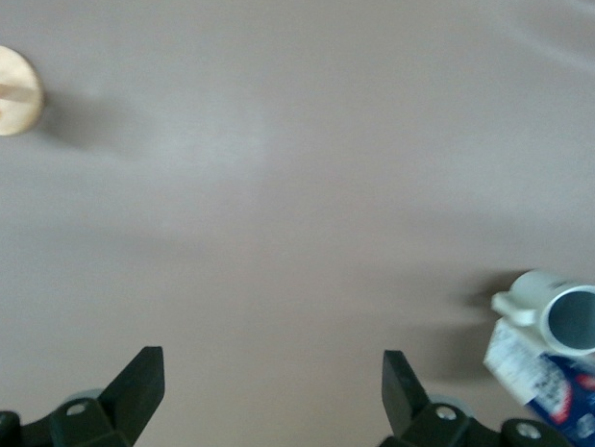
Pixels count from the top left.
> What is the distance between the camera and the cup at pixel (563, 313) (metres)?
0.502 metres
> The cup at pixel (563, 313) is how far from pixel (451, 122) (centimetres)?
30.3 centimetres
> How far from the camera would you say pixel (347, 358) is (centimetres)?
56.8 centimetres
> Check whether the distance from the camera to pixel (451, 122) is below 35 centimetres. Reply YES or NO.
NO
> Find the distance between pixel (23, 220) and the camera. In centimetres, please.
59.6 centimetres
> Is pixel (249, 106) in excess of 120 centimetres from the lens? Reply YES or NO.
NO
